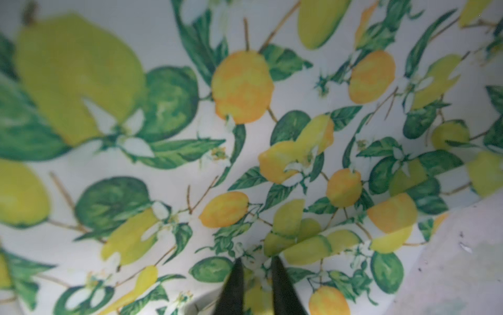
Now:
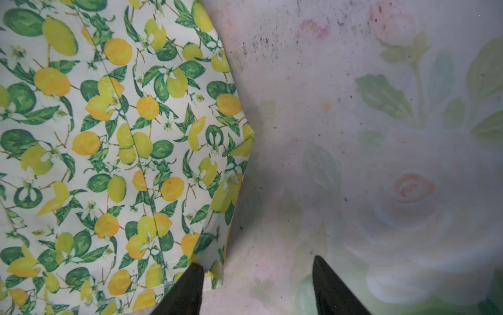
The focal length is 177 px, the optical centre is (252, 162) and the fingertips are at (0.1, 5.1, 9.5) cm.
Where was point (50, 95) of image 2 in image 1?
[223, 117]
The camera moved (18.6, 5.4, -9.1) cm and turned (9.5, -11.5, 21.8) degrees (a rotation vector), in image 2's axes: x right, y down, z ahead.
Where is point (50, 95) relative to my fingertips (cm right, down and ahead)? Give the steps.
Match in image 1: (223, 117)
Lens distortion: small
Corrected for the turn = (223, 117) rotated by (-9.5, 11.5, -21.8) degrees = (250, 154)
Parallax in x = 250 - 50 = 200 px
Pixels from centre = 250 - 252 = -2 px
Depth = (focal length * move right - pixels from centre * move ahead) / parallax = (177 * 18.6 - (-2) * (-9.1)) / 200 = (3292.2 - 18.2) / 200 = 3274 / 200 = 16.4 cm
Right of the camera ~ -18.8 cm
Down from the camera ~ -5.7 cm
From the fingertips = (right, down, depth) - fingertips = (-18.8, -5.7, 16.4) - (0.1, 5.1, 9.5) = (-18.9, -10.8, 6.9) cm
Would closing now pinch that exact spot? no
